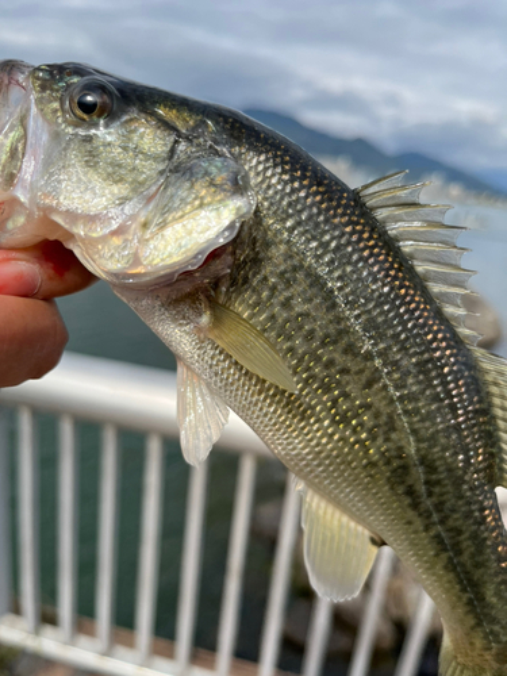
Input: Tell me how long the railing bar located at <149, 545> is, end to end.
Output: 0.70 m.
